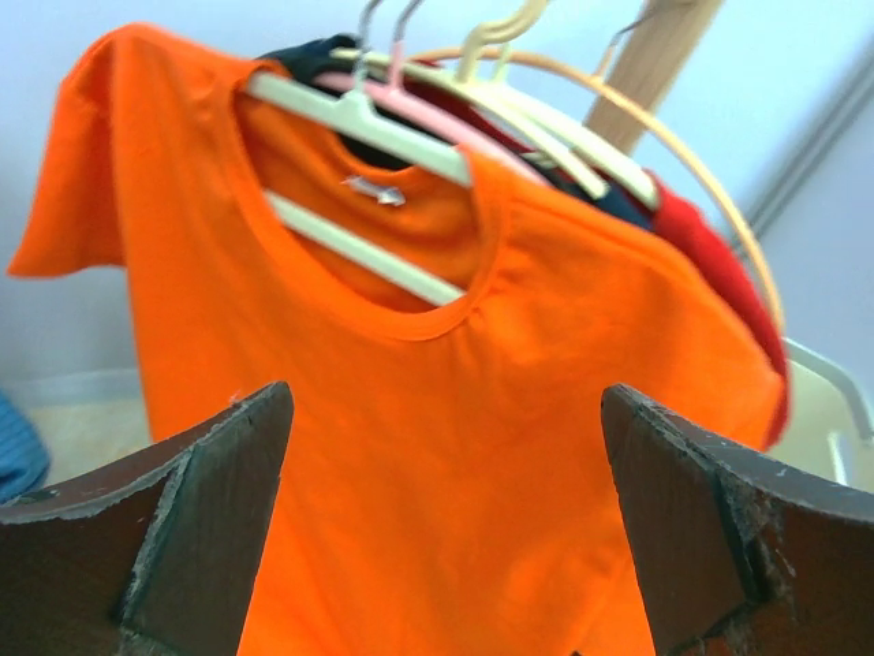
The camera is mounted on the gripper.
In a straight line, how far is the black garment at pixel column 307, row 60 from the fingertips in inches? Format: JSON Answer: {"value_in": 7.5}
